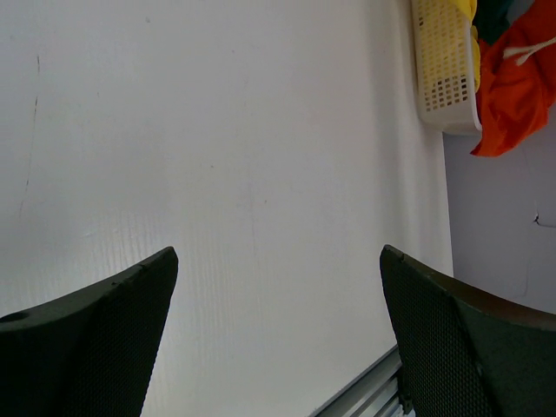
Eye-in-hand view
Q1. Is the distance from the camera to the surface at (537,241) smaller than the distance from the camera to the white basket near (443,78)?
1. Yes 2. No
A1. 2

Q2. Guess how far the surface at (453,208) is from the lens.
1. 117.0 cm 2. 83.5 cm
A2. 2

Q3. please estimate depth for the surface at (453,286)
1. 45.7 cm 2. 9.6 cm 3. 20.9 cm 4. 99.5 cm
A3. 2

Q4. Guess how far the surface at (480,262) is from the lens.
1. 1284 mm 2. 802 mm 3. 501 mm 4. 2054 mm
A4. 2

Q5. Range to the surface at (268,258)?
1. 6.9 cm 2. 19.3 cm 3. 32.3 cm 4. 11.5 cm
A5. 3

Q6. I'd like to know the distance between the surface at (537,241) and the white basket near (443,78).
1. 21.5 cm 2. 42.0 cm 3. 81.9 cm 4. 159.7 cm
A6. 2

